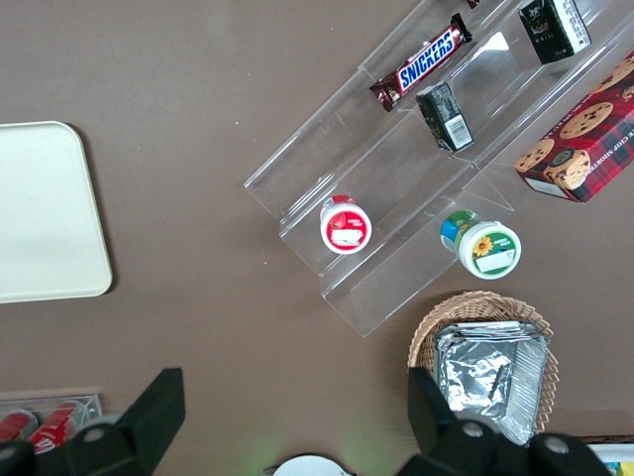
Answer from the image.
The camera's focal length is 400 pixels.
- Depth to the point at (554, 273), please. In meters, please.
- The camera is 0.619m from the point at (554, 273).
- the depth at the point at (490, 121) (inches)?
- About 21.2in from the camera.
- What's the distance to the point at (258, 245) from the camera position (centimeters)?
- I'd say 58.4cm.
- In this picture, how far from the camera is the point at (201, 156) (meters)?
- Maybe 0.545m.
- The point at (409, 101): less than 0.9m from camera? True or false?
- true
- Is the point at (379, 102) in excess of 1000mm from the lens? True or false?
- false
